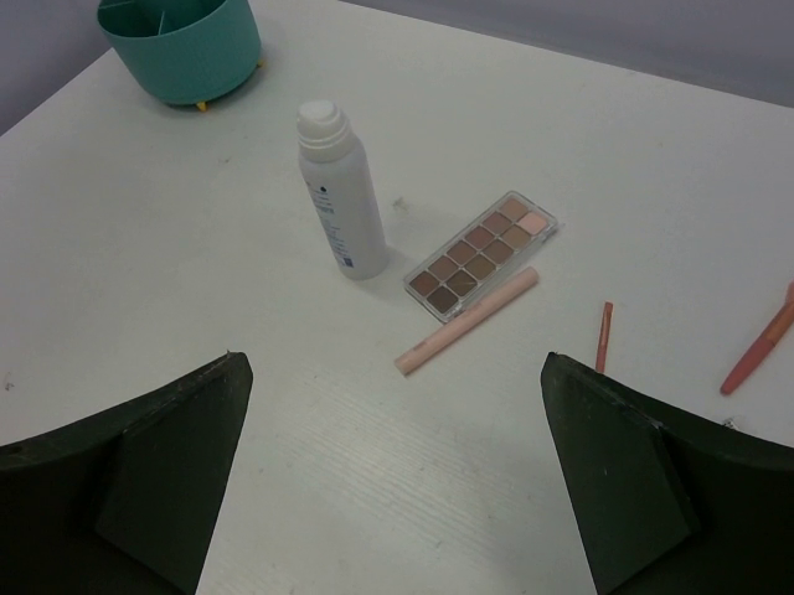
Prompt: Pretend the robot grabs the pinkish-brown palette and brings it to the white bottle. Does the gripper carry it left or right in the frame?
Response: Left

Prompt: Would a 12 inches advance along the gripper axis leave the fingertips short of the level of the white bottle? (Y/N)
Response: N

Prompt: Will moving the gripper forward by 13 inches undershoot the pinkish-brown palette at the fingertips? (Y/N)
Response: N

